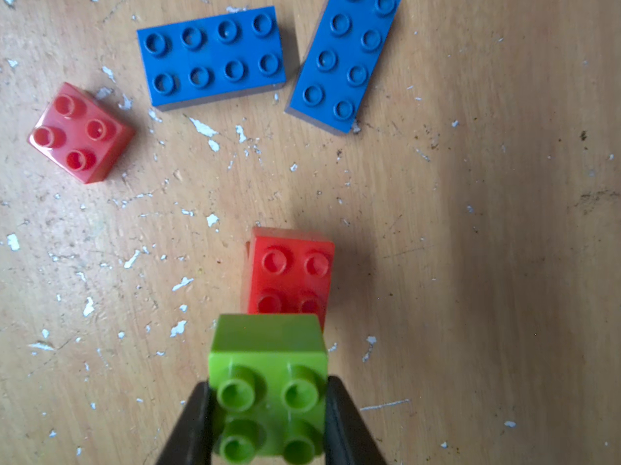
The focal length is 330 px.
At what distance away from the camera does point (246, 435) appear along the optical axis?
0.268 ft

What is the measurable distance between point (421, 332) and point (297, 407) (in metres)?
0.152

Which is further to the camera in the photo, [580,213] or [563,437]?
[563,437]

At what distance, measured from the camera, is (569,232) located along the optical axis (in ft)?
0.746

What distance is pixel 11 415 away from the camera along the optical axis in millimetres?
167

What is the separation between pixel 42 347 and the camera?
164mm

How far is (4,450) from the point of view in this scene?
170 mm

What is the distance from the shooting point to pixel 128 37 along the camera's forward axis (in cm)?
14.6

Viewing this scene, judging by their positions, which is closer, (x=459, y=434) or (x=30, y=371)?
(x=30, y=371)

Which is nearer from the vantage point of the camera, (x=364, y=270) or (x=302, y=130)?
(x=302, y=130)

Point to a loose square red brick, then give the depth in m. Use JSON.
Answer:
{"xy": [79, 133], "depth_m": 0.133}

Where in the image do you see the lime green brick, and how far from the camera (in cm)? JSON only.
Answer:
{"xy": [266, 346], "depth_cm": 8.5}

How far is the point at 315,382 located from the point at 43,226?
0.160 metres

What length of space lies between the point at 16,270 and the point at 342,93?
187 mm

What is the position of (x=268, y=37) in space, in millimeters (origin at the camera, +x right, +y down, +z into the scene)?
(-19, -83, 144)

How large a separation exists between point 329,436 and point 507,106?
195mm

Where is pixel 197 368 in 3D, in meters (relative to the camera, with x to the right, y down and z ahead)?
(-0.066, 0.073, 0.188)

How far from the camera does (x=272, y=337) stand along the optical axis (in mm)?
89

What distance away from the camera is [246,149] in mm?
170
